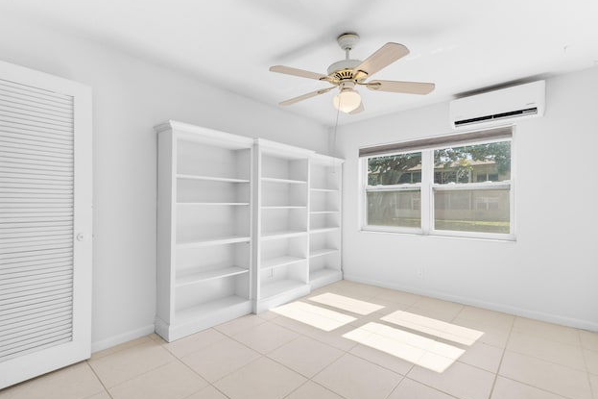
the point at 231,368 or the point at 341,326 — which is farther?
the point at 341,326

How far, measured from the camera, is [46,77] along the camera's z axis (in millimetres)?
2143

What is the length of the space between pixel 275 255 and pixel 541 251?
3186mm

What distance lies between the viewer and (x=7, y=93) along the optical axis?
1996 mm

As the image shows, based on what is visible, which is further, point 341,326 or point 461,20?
point 341,326

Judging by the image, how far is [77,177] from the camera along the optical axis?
7.52ft

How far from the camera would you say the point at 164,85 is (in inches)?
117

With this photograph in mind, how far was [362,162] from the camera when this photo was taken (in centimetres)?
480

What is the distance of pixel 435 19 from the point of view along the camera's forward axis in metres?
2.15

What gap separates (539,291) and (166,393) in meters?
3.76

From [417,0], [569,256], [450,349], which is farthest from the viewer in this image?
[569,256]

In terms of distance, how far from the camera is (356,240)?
472cm

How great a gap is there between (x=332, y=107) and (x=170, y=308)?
10.6ft

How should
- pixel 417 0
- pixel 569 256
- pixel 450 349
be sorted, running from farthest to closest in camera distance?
pixel 569 256
pixel 450 349
pixel 417 0

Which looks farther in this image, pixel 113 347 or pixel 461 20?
pixel 113 347

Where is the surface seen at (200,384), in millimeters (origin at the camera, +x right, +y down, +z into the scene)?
(-707, 1318, 2077)

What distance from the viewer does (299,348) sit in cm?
260

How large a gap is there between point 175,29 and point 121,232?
5.94 feet

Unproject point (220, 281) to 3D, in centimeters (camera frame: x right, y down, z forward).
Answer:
(-94, 97, 346)

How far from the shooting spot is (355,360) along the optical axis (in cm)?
240

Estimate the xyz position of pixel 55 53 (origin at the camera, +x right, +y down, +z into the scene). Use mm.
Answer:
(-1952, -1168, 2329)

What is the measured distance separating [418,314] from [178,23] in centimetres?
371

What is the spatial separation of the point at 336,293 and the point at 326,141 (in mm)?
2554
